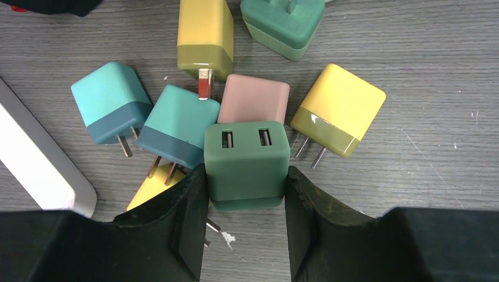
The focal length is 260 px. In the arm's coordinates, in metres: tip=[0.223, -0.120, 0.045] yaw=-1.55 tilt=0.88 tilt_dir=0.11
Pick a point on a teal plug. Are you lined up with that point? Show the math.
Teal plug: at (281, 20)
Going straight down, the gripper lands at: (245, 173)
Error right in the picture ≈ 0.021 m
Error up in the picture ≈ 0.082 m
Picture right, in the arm's axes = (cos(yaw), sin(yaw)) = (cos(-1.55), sin(-1.55)) = (0.021, -1.000)
Picture up, in the arm's axes = (-sin(yaw), cos(yaw)) = (1.000, 0.021)
Move = error right × picture right + error up × picture up = 0.021 × (0.021, -1.000) + 0.082 × (1.000, 0.021) = (0.082, -0.019) m
Target = tip + move = (0.223, -0.120) + (0.082, -0.019) = (0.305, -0.139) m
Length of the move = √(0.082² + (-0.019)²) = 0.084 m
Lined up (within 0.02 m)? 0.084 ≥ 0.02, so no
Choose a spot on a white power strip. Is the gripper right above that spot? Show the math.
White power strip: at (33, 158)
Going straight down, the gripper lands at: (245, 173)
Error right in the picture ≈ -0.158 m
Error up in the picture ≈ 0.006 m
Picture right, in the arm's axes = (cos(yaw), sin(yaw)) = (cos(-1.55), sin(-1.55)) = (0.021, -1.000)
Picture up, in the arm's axes = (-sin(yaw), cos(yaw)) = (1.000, 0.021)
Move = error right × picture right + error up × picture up = -0.158 × (0.021, -1.000) + 0.006 × (1.000, 0.021) = (0.003, 0.158) m
Target = tip + move = (0.223, -0.120) + (0.003, 0.158) = (0.226, 0.038) m
Length of the move = √(0.003² + 0.158²) = 0.158 m
Lined up (within 0.02 m)? 0.158 ≥ 0.02, so no
